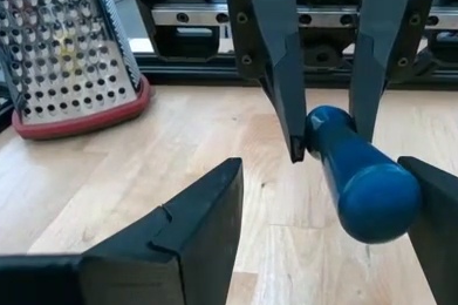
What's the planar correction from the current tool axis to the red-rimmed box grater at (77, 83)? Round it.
left by 24cm and down by 7cm
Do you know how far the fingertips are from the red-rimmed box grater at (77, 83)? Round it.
39cm
